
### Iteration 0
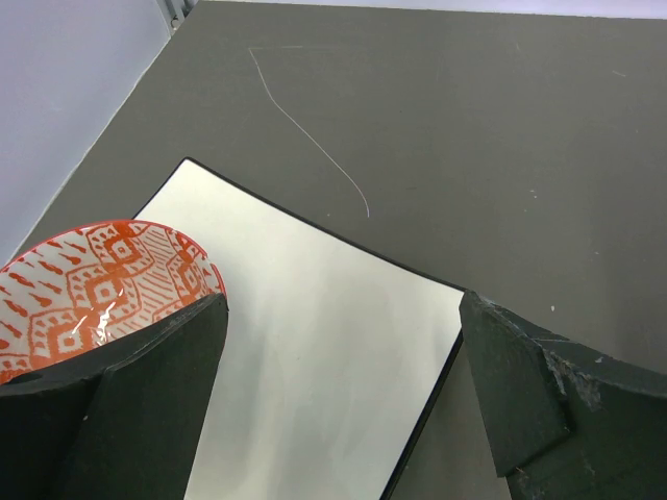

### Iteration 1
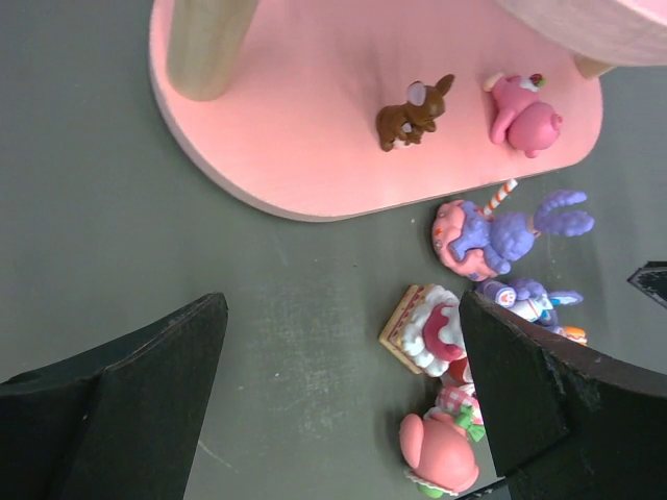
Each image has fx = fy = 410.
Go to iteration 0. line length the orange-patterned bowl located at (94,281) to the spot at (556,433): 22.0 centimeters.
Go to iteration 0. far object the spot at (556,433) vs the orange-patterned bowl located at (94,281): The orange-patterned bowl located at (94,281).
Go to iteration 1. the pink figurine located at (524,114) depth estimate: 28.8 centimeters.
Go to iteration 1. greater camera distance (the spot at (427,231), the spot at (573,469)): The spot at (427,231).
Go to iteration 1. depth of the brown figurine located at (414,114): 23.0 centimeters.
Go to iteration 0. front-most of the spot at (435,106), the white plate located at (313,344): The white plate located at (313,344).
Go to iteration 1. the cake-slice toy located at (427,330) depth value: 23.7 centimeters.
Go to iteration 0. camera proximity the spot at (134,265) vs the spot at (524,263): The spot at (134,265).
